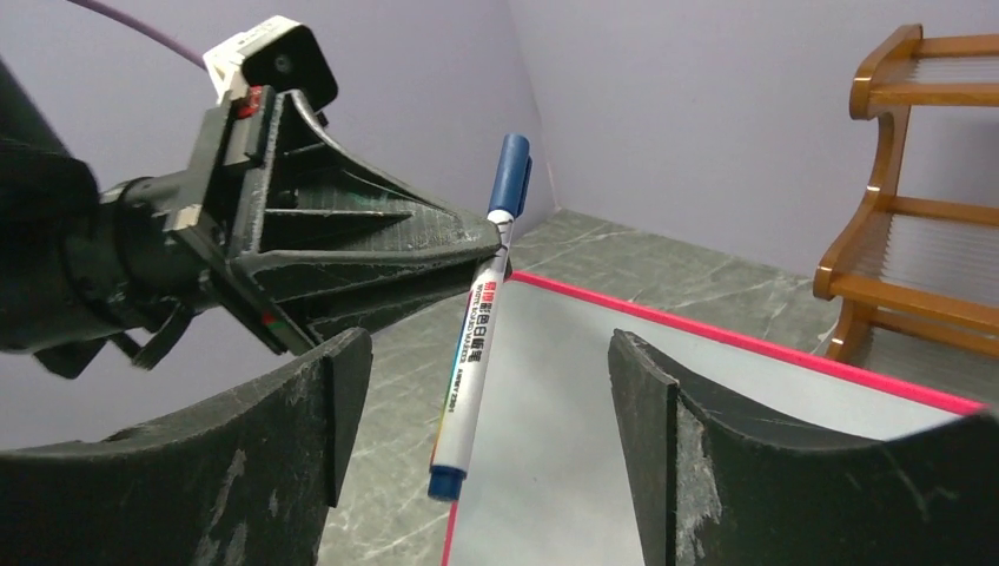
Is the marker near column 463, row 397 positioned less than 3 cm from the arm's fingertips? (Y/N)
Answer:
Y
